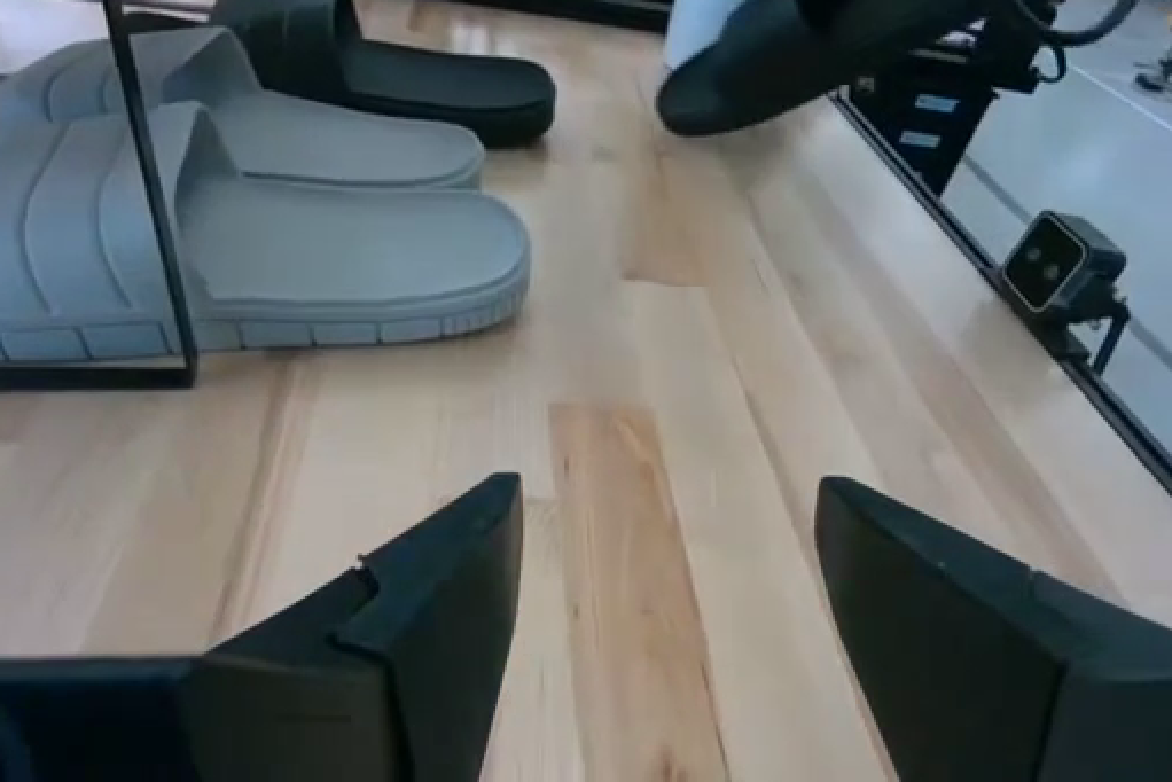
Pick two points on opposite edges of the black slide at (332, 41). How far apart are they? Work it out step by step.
Actual size ≈ 20.8 cm
Edge pixels: (212, 11), (554, 98)
Apparent size = √((554 - 212)² + (98 - 11)²) = 353 px
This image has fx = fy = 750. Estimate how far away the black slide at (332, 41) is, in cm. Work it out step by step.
Distance from the camera = focal length × actual size / apparent size = 750 × 20.8 / 353 = 44.2 cm
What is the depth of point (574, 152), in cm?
43.1
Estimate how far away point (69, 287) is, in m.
0.25
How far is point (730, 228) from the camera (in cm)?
37.8
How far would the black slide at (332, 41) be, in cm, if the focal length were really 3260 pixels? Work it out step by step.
Distance from the camera = focal length × actual size / apparent size = 3260 × 20.8 / 353 = 192.1 cm
